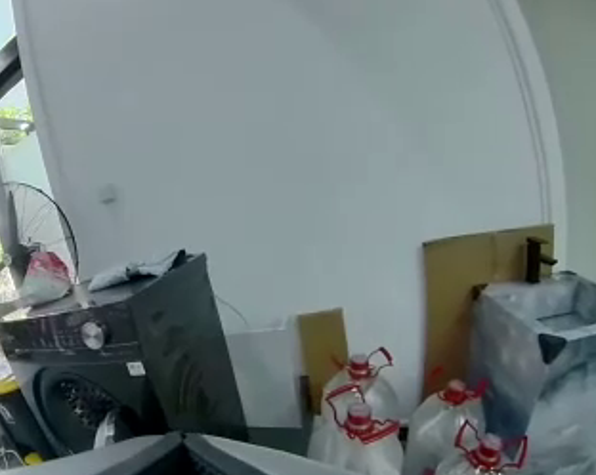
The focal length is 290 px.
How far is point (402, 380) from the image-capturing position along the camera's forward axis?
1.226 m

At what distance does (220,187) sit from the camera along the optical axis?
3.828 ft

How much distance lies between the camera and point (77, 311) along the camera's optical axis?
0.470 m

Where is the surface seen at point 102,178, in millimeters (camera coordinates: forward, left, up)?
(1179, 886, 319)

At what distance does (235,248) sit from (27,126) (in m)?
1.769

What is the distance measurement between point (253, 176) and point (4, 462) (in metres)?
1.952

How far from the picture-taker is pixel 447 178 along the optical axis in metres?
1.133

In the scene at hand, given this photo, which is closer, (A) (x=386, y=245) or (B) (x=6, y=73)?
(A) (x=386, y=245)

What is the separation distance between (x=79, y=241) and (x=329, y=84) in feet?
4.435

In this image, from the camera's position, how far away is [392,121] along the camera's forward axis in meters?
1.115

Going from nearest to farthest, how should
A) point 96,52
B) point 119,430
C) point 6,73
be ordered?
point 119,430, point 96,52, point 6,73

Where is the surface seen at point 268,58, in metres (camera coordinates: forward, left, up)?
(1.093, 0.073, 0.689)

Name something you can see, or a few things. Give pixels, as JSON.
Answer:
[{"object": "grey bin", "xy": [549, 353]}]

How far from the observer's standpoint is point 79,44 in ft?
3.569

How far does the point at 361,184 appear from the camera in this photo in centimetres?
114.7

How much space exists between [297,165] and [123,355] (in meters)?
0.904

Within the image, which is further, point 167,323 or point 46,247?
point 46,247

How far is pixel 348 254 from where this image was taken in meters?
1.178
